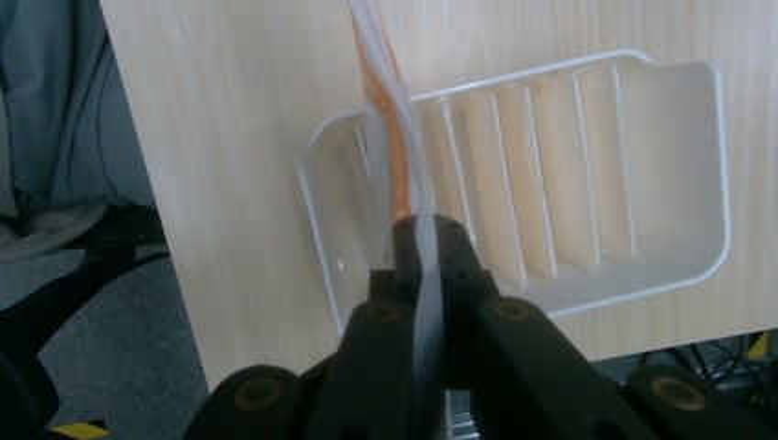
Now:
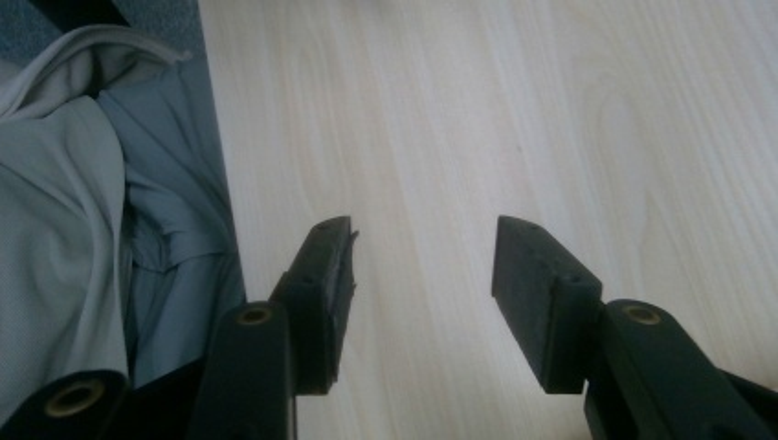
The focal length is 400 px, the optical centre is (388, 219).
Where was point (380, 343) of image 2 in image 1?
[221, 33]
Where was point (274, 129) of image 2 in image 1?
out of view
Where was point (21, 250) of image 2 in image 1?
out of view
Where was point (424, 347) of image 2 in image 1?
[258, 39]
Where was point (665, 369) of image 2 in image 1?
on the gripper
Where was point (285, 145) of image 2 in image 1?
out of view
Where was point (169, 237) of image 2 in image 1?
out of view
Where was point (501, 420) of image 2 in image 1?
[318, 104]
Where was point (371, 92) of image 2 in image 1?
out of view
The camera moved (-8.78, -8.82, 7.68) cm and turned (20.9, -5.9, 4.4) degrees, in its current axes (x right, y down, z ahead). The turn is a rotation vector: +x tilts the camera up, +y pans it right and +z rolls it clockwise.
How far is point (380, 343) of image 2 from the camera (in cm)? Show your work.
Match in image 1: (221, 33)
Lens distortion: small
With the camera's turn undone = (221, 33) rotated by (-20.9, 5.9, -4.4) degrees = (273, 204)
Shift in y = 204 − 343 = -139 px
Pixels from centre = 204 − 219 = -15 px
Depth = (focal length × move down − pixels from centre × move ahead) / shift = (400 × (-8.82) − (-15) × 7.68) / (-139) = (-3528 − (-115.2)) / (-139) = -3412.8 / (-139) = 24.6 cm
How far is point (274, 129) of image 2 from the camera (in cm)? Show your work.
Match in image 1: out of view, so can't triangulate
Estimated depth ≈ 26.7 cm
